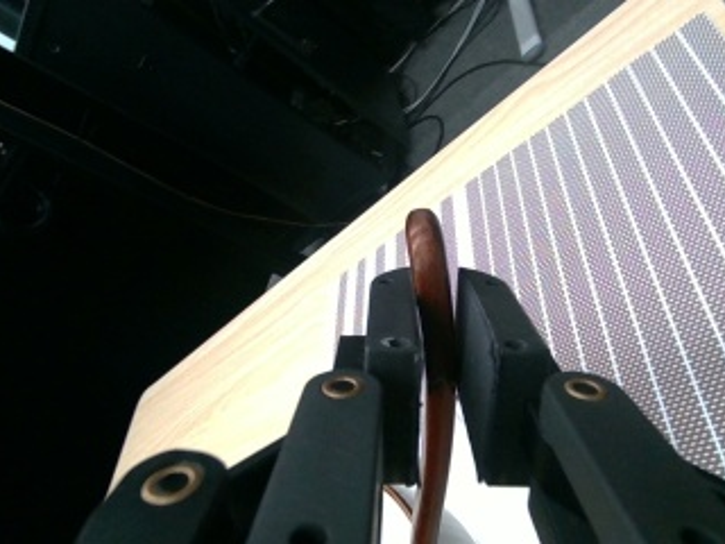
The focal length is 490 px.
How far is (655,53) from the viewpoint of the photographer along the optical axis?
23.9 centimetres

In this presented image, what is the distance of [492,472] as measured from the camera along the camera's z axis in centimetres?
7.6

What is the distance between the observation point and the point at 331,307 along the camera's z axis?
399 mm

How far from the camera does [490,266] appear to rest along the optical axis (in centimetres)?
27.2

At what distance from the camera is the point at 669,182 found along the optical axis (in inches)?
8.06

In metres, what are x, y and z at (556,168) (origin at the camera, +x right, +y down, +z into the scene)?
(0.105, -0.056, 0.262)

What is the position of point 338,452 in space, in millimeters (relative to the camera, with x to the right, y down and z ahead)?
(-3, 21, 56)

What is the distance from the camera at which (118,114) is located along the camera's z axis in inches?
50.91

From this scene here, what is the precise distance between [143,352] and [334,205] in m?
0.70

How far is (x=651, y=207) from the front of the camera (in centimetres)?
20.7

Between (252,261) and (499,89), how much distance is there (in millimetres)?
924

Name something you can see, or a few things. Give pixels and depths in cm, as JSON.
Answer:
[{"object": "spoon handle", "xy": [427, 273], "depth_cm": 9.4}, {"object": "placemat", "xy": [674, 227], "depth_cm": 19.5}]

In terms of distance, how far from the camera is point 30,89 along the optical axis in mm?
1190

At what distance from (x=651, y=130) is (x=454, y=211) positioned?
0.410 ft

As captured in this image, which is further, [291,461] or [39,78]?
[39,78]

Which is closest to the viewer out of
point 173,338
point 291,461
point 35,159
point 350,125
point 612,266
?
point 291,461

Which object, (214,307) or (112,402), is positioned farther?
(214,307)

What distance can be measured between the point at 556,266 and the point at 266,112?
49.58 inches
